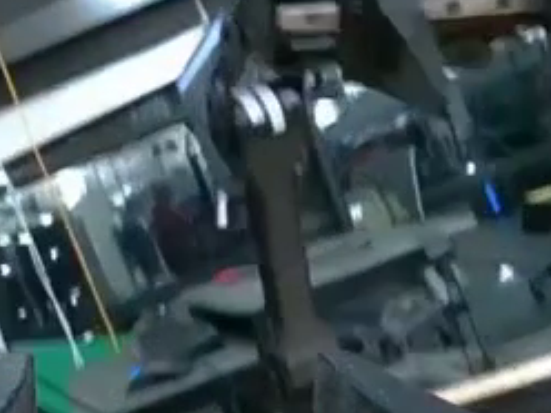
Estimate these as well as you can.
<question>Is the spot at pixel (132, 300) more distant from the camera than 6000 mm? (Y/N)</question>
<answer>N.</answer>
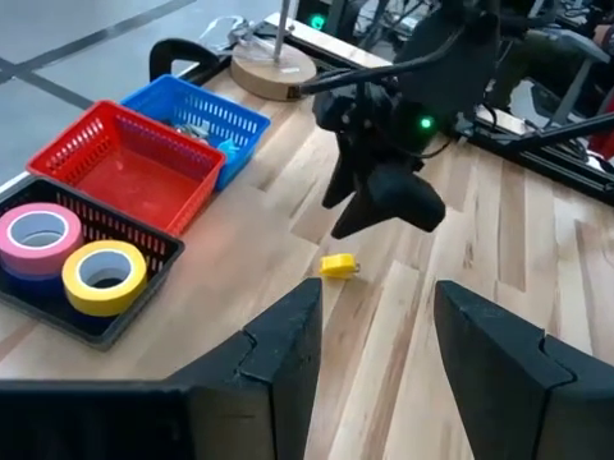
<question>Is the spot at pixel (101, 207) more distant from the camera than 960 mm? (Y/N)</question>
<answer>N.</answer>
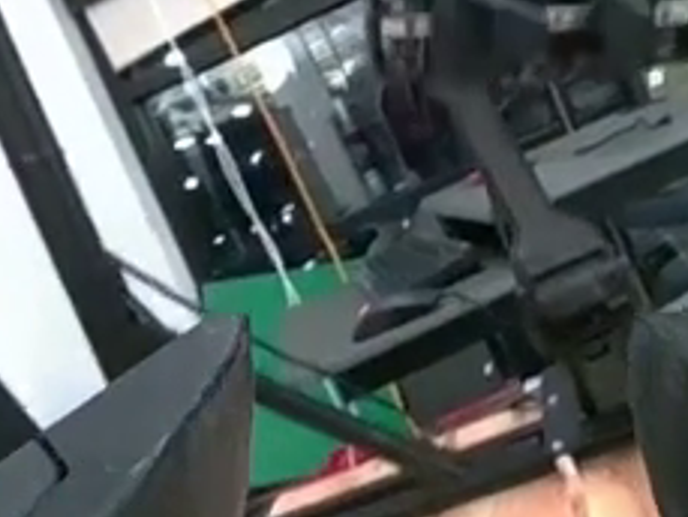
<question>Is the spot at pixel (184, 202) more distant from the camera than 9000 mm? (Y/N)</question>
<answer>N.</answer>
